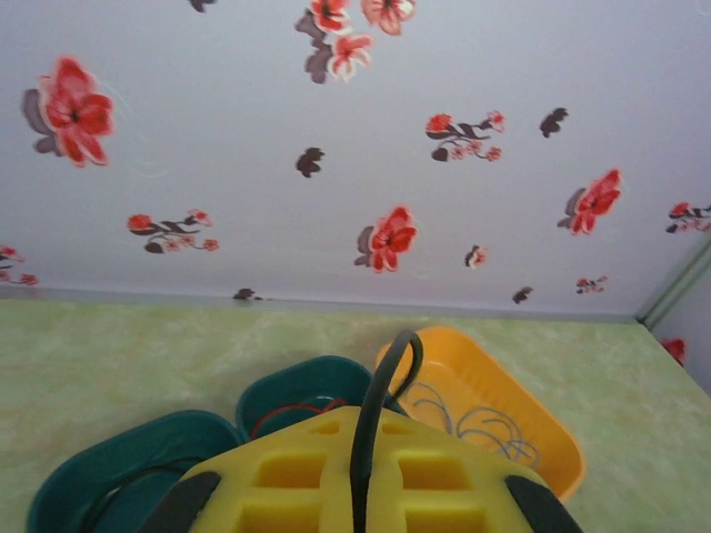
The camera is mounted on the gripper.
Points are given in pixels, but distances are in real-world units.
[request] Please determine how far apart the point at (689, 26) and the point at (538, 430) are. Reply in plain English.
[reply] Measured in 3D, the distance from the point at (689, 26) to the point at (538, 430) is 0.534 meters.
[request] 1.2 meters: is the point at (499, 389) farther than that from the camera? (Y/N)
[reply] N
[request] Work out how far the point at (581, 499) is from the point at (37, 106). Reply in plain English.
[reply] Measured point to point, the point at (581, 499) and the point at (37, 106) are 0.756 meters apart.
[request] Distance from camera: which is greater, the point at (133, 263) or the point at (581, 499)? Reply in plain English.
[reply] Of the point at (133, 263) and the point at (581, 499), the one with the larger depth is the point at (133, 263).
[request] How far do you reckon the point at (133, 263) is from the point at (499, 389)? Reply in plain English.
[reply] The real-world distance between the point at (133, 263) and the point at (499, 389) is approximately 0.518 meters.
